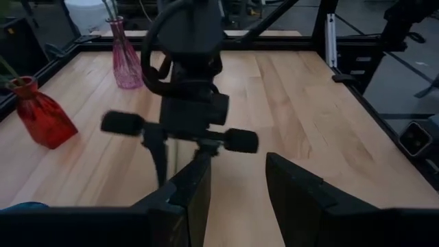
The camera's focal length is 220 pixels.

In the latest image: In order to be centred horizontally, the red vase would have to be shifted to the right.
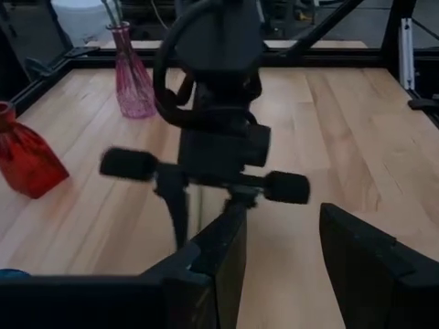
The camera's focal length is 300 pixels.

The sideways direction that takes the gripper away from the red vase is right.
